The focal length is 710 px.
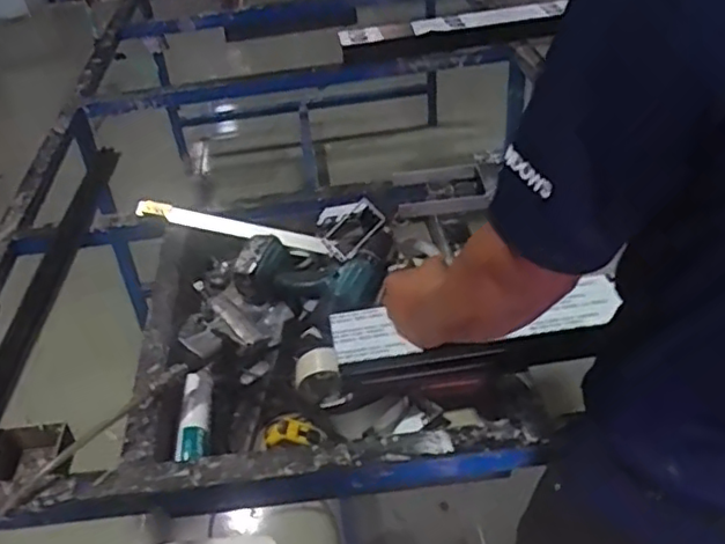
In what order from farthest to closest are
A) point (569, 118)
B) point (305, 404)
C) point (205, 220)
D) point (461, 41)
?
point (461, 41) → point (205, 220) → point (305, 404) → point (569, 118)

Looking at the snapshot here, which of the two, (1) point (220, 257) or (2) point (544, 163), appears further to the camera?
(1) point (220, 257)

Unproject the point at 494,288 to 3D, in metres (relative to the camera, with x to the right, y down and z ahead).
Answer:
(0.111, 0.014, 0.609)

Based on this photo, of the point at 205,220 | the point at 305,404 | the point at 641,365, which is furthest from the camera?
the point at 205,220

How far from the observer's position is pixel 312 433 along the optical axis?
3.045 ft

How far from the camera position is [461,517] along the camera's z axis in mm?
1651

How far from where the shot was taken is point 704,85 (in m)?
0.38

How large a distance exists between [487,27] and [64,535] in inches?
61.50

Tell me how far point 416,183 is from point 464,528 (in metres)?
0.82

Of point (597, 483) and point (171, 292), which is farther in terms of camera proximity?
point (171, 292)

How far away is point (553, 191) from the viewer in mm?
472

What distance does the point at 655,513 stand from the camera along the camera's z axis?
672 millimetres

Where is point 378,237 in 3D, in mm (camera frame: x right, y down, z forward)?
(28, -59, 1235)

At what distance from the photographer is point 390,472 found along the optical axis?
85.0cm

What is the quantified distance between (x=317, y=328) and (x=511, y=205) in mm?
708

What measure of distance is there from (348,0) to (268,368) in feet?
5.93

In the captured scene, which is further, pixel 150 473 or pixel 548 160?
pixel 150 473

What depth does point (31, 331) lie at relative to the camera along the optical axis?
1.04 m

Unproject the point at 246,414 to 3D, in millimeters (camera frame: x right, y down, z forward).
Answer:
(-172, 212, 1047)

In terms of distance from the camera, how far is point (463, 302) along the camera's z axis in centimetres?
67.6

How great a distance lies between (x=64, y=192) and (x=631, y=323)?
1226 mm

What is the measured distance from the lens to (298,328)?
118.2cm

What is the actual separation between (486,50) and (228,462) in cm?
145.3
